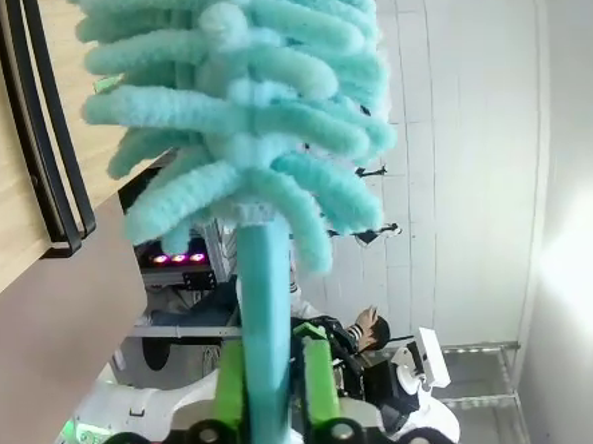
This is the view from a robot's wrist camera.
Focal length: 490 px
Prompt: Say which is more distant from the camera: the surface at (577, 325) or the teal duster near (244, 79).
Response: The surface at (577, 325) sits farther back.

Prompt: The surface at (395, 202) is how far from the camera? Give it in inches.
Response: Around 138.4 in.

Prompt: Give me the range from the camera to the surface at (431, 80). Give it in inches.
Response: Somewhere near 120.8 in.

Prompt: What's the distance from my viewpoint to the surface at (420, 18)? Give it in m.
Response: The camera is 2.884 m from the surface at (420, 18).

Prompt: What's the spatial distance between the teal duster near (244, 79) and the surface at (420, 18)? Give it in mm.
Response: Roughly 3182 mm in a straight line.

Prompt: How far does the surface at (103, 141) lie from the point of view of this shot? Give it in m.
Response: About 0.303 m.

